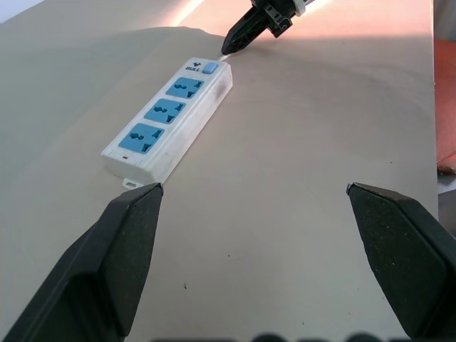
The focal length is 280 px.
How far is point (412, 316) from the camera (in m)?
0.068
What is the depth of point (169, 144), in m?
0.261
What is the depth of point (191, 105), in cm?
28.3
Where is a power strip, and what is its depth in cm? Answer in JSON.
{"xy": [146, 151], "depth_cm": 25.2}
